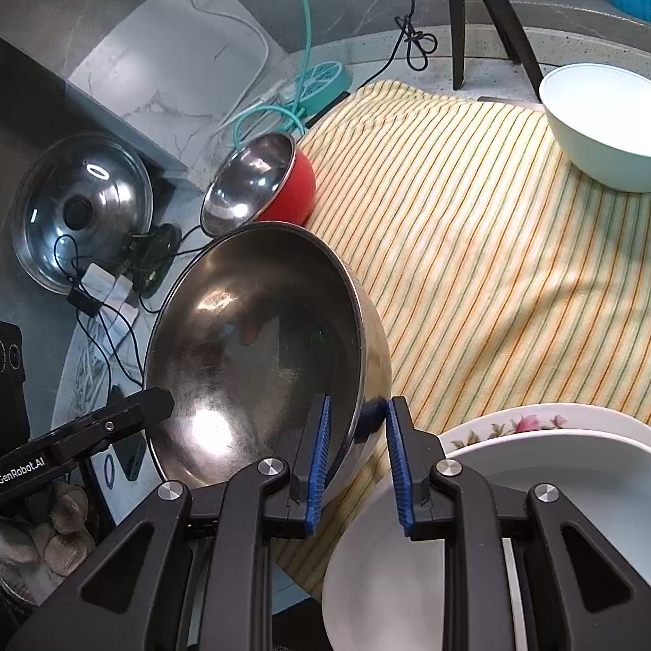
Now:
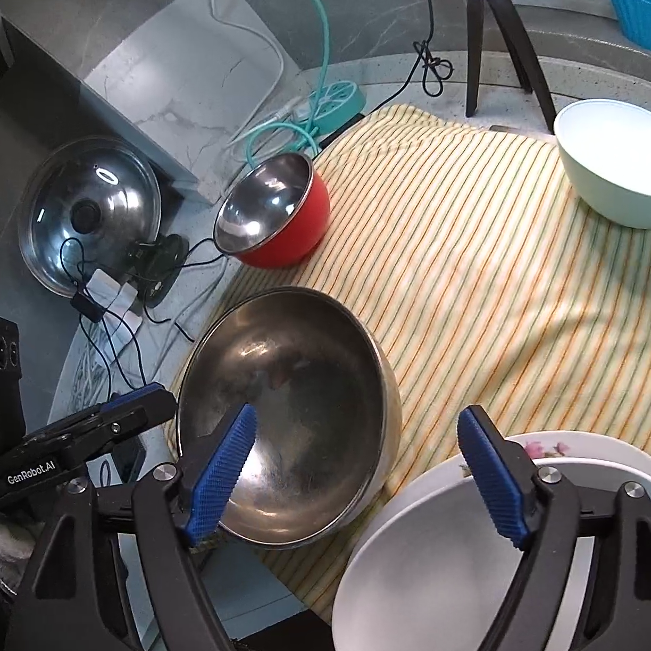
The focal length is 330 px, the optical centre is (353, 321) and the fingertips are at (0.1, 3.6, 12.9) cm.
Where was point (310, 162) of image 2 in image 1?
[294, 141]
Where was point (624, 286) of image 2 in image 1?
[620, 252]
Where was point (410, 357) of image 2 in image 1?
[401, 329]
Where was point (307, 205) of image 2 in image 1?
[290, 182]
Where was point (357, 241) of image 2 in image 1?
[343, 217]
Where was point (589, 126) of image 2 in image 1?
[576, 89]
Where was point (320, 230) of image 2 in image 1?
[307, 207]
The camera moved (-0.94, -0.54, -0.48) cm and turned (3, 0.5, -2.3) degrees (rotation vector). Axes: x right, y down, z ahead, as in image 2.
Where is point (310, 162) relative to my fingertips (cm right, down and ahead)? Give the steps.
In image 1: (294, 141)
Lens distortion: too large to triangulate
Depth by eye: about 24.4 cm
Right of the camera: about -3.5 cm
Down from the camera: about -12.9 cm
From the fingertips = (right, down, depth) - fingertips = (-3.5, -12.9, 24.4) - (0.1, 3.6, 12.9) = (-3.6, -16.5, 11.5) cm
If I closed now, would that point be between the fingertips? no
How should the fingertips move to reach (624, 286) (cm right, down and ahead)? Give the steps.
In image 1: (620, 252)
Lens distortion: too large to triangulate
Depth by eye: about 15.4 cm
Right of the camera: about 17.0 cm
Down from the camera: about -2.2 cm
From the fingertips = (right, down, depth) - fingertips = (17.0, -2.2, 15.4) - (0.1, 3.6, 12.9) = (16.9, -5.8, 2.5) cm
If I closed now, would that point be between the fingertips? no
